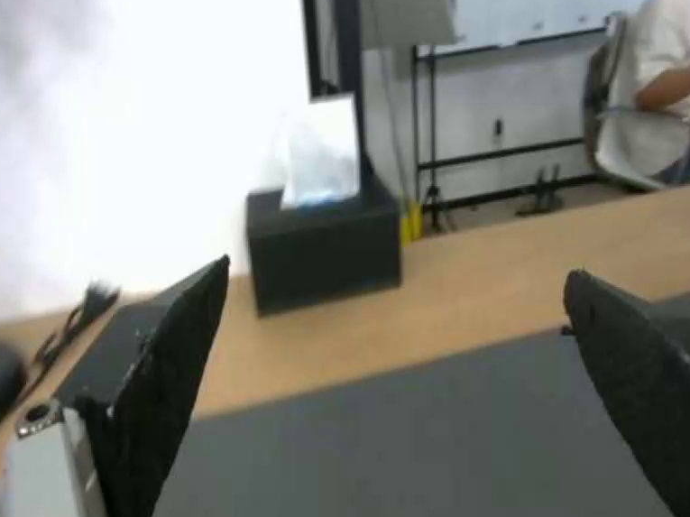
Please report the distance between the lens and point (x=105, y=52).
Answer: About 57.7 cm
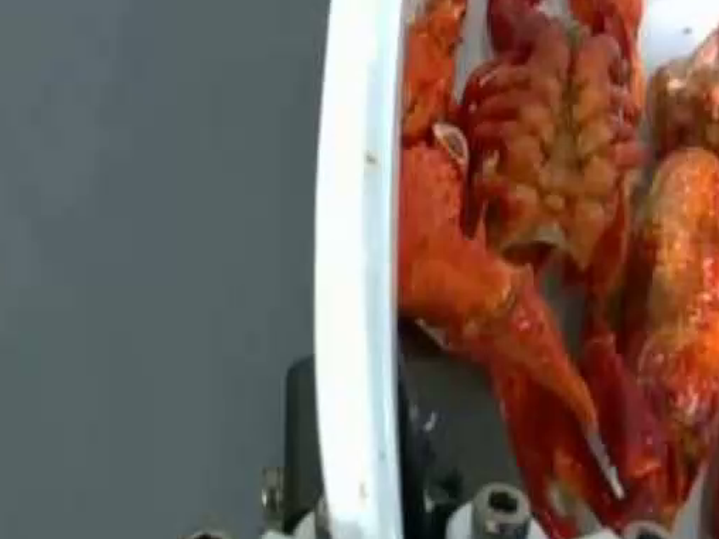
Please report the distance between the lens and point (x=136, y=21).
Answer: About 18.7 cm
